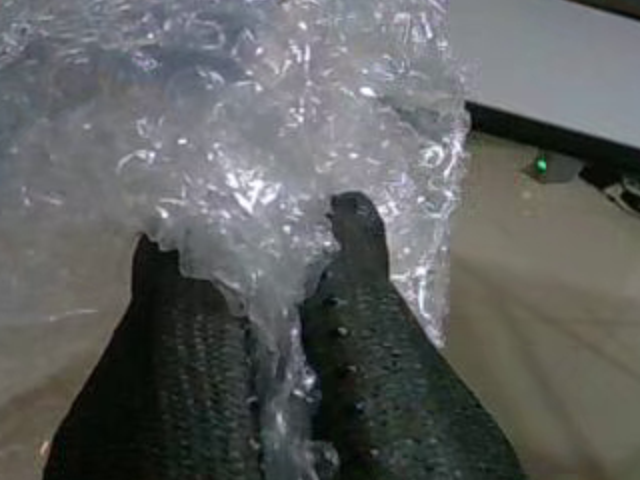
the spot at pixel (291, 353) distance from viewpoint: 74 millimetres
range to the spot at pixel (51, 89): 102 millimetres
measured depth of the spot at pixel (263, 223): 86 millimetres
camera depth of the spot at pixel (133, 319): 76 millimetres
the spot at pixel (409, 117) z distance from camera: 118 millimetres
the spot at pixel (391, 227) depth value: 108 millimetres
camera-to-spot at pixel (225, 71) distance: 99 millimetres
the spot at pixel (263, 223)–the spot at pixel (133, 319) distance: 18 millimetres
